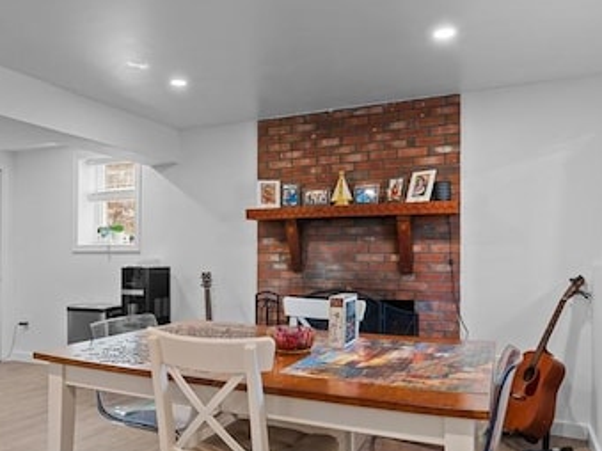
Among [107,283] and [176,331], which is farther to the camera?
[107,283]

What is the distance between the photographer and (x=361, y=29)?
295 centimetres

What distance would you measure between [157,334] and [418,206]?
8.68ft

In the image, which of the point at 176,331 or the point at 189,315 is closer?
the point at 176,331

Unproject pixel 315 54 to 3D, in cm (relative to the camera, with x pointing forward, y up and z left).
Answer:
(329, 101, -7)

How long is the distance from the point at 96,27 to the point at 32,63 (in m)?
0.76

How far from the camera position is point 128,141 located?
4508mm

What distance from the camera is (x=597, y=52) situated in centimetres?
335

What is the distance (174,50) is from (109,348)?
181cm

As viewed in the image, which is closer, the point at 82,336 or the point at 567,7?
the point at 567,7

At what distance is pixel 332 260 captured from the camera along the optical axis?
443 cm

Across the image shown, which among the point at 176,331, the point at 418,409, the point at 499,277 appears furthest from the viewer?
the point at 499,277

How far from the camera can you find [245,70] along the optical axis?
3.55 metres

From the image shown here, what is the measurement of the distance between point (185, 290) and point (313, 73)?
2.42m

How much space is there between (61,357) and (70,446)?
1.22 ft

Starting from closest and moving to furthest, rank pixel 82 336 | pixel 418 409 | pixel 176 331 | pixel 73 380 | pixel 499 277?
pixel 418 409 → pixel 73 380 → pixel 176 331 → pixel 499 277 → pixel 82 336

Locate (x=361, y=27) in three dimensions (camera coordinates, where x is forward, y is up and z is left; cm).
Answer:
(292, 102, -31)

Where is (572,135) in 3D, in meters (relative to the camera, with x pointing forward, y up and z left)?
(3.82, 0.59, -1.82)

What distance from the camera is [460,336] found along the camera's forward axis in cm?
399

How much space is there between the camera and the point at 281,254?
464 centimetres

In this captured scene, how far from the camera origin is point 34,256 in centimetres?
583

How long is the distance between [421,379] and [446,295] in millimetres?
2397

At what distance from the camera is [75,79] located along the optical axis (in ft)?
11.9
